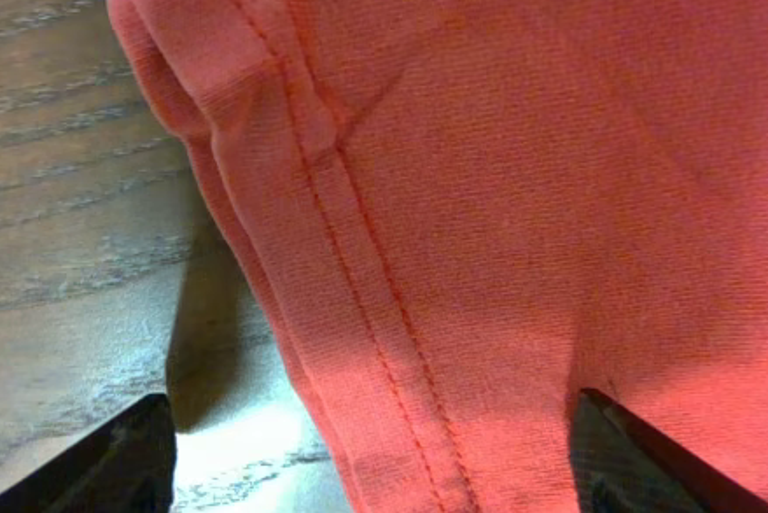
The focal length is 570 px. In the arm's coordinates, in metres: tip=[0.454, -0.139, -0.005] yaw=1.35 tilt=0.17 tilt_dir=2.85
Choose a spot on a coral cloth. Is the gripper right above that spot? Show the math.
Coral cloth: at (555, 133)
Spot straight below the gripper: (367, 420)
Offset right in the image ≈ 0.029 m
Offset up in the image ≈ 0.050 m
Image right, in the arm's axes = (cos(yaw), sin(yaw)) = (cos(1.35), sin(1.35)) = (0.219, 0.976)
Image up, in the arm's axes = (-sin(yaw), cos(yaw)) = (-0.976, 0.219)
Move = offset right × image right + offset up × image up = 0.029 × (0.219, 0.976) + 0.050 × (-0.976, 0.219) = (-0.042, 0.039) m
New position = tip + move = (0.454, -0.139) + (-0.042, 0.039) = (0.412, -0.100) m
Distance to move = √((-0.042)² + 0.039²) = 0.057 m
Lined up (within 0.02 m)? 0.057 ≥ 0.02, so no
